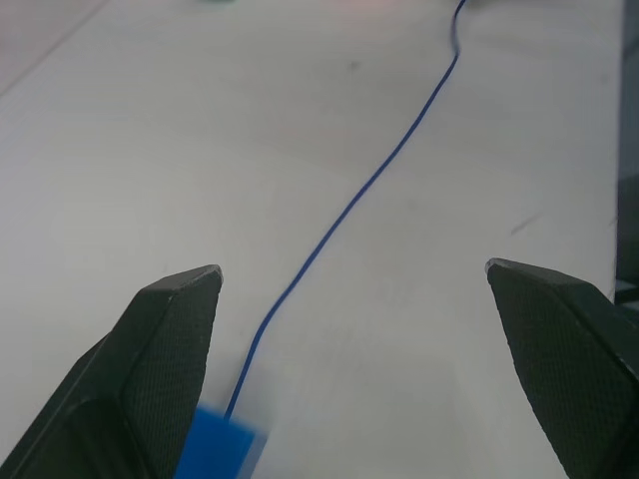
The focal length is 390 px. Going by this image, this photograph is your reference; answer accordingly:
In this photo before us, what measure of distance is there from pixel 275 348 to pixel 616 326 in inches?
5.09

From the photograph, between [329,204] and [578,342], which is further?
[329,204]

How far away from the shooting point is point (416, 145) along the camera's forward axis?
23.6 centimetres

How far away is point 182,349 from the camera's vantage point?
7.6cm

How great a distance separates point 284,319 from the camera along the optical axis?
177 mm

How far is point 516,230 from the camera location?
197mm

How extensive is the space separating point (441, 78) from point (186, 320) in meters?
0.252

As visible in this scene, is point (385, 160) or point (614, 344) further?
point (385, 160)

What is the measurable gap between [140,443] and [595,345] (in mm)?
74

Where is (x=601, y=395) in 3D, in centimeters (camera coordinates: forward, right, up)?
(6.1, 4.5, -2.5)

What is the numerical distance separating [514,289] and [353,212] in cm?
12.8

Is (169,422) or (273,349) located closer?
(169,422)

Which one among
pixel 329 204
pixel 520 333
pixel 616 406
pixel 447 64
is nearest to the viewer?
pixel 616 406

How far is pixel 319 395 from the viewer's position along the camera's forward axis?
0.507ft

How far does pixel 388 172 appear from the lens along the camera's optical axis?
22.6cm

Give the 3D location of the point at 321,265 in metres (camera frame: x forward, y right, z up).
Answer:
(0.193, 0.001, -0.013)

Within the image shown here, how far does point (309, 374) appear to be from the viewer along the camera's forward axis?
161mm

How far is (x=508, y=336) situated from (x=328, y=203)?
0.135 meters

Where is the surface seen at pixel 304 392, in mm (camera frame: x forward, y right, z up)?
(157, -6, -62)

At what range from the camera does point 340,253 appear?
19.6 centimetres

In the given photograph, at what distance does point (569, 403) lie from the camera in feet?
0.225

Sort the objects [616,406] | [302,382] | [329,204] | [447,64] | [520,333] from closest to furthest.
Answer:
[616,406]
[520,333]
[302,382]
[329,204]
[447,64]
